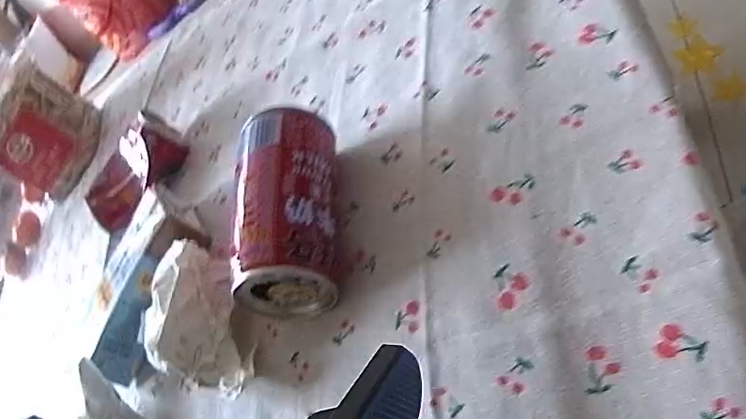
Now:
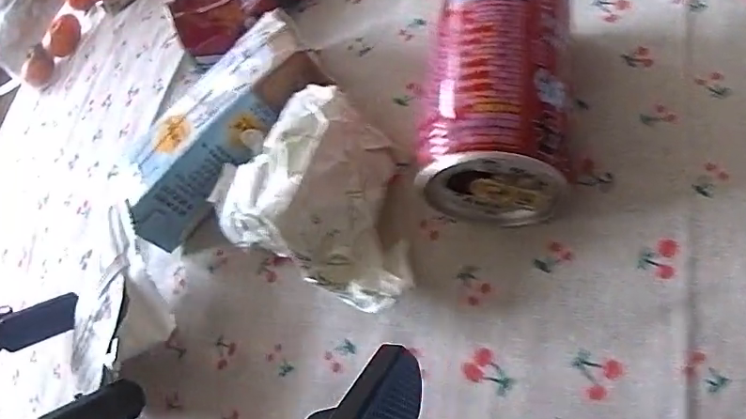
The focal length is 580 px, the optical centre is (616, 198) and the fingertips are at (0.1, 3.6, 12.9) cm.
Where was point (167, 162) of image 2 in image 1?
[104, 320]
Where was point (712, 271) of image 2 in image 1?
[444, 319]
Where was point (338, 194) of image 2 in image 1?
[197, 319]
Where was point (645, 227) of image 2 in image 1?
[398, 294]
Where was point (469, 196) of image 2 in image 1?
[274, 301]
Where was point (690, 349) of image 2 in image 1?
[433, 386]
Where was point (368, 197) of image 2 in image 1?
[221, 316]
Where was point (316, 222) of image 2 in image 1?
[184, 342]
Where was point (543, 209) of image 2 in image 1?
[325, 299]
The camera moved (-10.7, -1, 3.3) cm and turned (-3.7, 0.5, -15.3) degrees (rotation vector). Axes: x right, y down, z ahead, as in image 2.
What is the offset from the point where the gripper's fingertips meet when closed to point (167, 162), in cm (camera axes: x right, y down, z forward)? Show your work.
In image 1: (104, 320)
Lens distortion: too large to triangulate
Depth by eye ≈ 19.4 cm
Right of the camera ≈ -19.3 cm
Down from the camera ≈ -1.5 cm
Offset = (right, down, depth) - fingertips = (-19.3, -1.5, 19.4) - (0.1, 3.6, 12.9) = (-19.4, -5.1, 6.5) cm
Between the fingers? no
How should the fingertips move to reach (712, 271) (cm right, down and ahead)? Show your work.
In image 1: (444, 319)
Lens distortion: small
Without the rotation = (444, 319) rotated by (3.7, -0.5, 15.3) degrees = (419, 231)
Parallax in x = 419 - 712 = -293 px
Pixels from centre = 419 - 616 = -197 px
Depth = (focal length · move right - pixels from centre · move ahead) / parallax = (580 · (-10.7) - (-197) · 3.3) / (-293) = (-6206 - (-650.1)) / (-293) = -5555.9 / (-293) = 19.0 cm
Right of the camera = (x - centre x) · depth / focal length = (712 - 616) · 19.0 / 580 = 3.1 cm
Down from the camera = (y - centre y) · depth / focal length = (271 - 198) · 19.0 / 580 = 2.4 cm
Offset = (right, down, depth) - fingertips = (3.1, 2.4, 19.0) - (0.1, 3.6, 12.9) = (3.0, -1.2, 6.1) cm
Between the fingers? no
